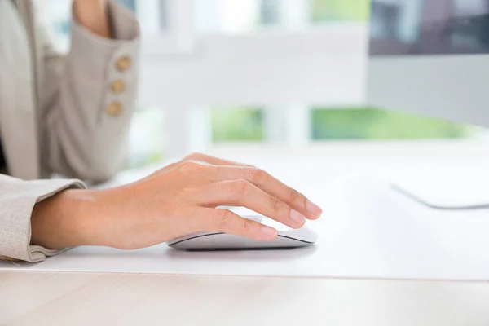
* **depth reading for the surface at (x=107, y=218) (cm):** 61.6
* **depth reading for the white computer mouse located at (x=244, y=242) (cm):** 60.6
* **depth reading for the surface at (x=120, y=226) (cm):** 61.2
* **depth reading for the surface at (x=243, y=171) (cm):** 62.2
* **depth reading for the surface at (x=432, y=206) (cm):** 74.1
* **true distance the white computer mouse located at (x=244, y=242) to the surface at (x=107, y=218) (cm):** 10.4
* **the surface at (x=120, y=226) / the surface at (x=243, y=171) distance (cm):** 10.0
